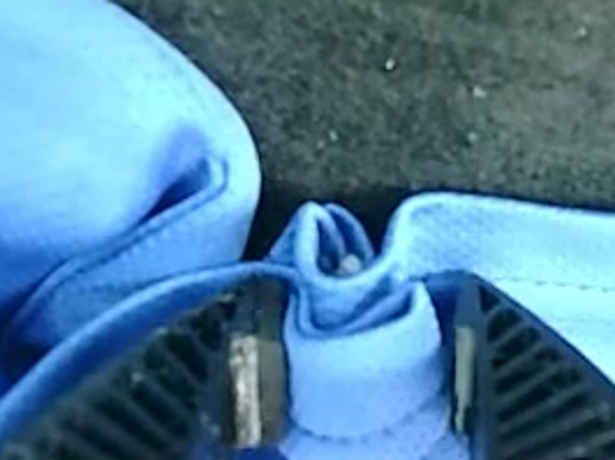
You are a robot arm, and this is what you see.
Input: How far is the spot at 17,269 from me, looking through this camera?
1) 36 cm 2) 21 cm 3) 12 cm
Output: 3) 12 cm
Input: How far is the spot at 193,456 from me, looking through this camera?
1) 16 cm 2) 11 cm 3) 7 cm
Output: 2) 11 cm
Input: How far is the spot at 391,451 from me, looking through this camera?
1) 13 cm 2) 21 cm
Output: 1) 13 cm
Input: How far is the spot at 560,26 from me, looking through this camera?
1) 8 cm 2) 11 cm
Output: 2) 11 cm
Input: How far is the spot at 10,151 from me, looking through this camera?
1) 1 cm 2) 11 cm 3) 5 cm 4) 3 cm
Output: 2) 11 cm
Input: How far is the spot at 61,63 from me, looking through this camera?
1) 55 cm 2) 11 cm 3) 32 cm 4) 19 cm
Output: 2) 11 cm
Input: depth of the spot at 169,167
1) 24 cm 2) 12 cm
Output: 2) 12 cm
